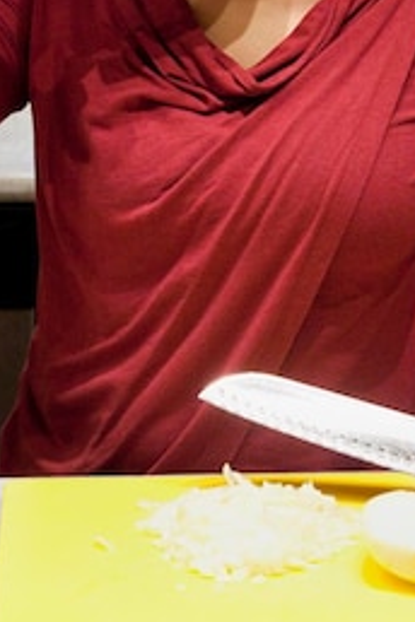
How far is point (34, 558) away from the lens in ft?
4.25

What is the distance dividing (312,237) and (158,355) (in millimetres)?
171

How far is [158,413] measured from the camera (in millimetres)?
1518

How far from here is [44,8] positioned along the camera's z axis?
1571 millimetres

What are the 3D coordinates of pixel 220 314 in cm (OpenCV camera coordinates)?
(1, 0, 150)

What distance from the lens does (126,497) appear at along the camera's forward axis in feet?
4.57

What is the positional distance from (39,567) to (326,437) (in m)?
0.25

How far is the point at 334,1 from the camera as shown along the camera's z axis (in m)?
1.55

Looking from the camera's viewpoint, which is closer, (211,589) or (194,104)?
(211,589)

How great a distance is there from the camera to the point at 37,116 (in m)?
1.57

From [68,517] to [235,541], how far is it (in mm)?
151

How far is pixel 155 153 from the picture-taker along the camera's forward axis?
152 cm

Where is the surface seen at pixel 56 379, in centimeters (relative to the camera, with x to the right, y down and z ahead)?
(-14, 6, 157)

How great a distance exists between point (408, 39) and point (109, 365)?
0.40 metres

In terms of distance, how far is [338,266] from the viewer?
4.99ft

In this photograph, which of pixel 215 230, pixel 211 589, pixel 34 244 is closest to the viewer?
pixel 211 589

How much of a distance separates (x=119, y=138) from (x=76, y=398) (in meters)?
0.24

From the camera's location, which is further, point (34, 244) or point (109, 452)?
point (34, 244)

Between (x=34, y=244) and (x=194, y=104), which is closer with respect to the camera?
(x=194, y=104)

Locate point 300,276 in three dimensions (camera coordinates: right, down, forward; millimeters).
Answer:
(82, -31, 1501)

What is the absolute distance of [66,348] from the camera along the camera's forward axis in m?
1.57

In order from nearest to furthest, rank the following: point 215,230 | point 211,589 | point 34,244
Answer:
point 211,589, point 215,230, point 34,244

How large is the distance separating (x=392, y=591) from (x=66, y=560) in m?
0.24
